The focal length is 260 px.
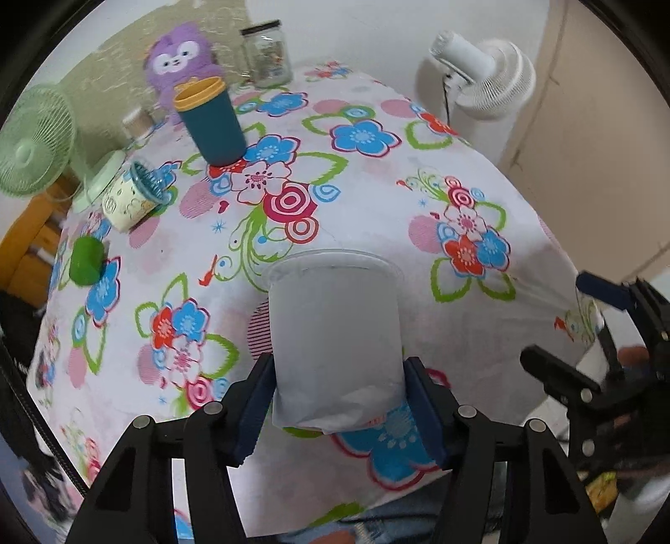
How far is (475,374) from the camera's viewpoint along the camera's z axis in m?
0.16

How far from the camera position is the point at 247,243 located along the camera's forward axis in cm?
21.8

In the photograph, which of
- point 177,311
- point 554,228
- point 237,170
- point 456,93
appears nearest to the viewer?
point 177,311

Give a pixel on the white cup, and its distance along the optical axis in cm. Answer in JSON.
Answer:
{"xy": [335, 334], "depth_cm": 10.0}

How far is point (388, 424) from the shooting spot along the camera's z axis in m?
0.15

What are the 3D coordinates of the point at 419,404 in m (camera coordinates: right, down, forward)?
(0.032, 0.043, 0.089)

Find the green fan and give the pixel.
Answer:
(31, 146)

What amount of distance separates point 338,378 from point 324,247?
0.13 m

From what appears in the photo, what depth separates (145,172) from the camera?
23.8 centimetres

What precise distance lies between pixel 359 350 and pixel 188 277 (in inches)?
7.42

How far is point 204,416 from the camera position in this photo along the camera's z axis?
68 millimetres

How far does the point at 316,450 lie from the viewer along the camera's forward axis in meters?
0.15

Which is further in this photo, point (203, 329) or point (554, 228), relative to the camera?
point (554, 228)

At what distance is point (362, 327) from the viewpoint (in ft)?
0.34

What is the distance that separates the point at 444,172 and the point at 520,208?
0.303 feet

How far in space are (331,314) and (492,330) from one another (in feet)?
0.46

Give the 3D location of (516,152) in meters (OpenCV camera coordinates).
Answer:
(0.872, -0.684, 0.892)

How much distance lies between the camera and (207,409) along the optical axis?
71mm

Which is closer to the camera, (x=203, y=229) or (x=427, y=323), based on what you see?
(x=427, y=323)
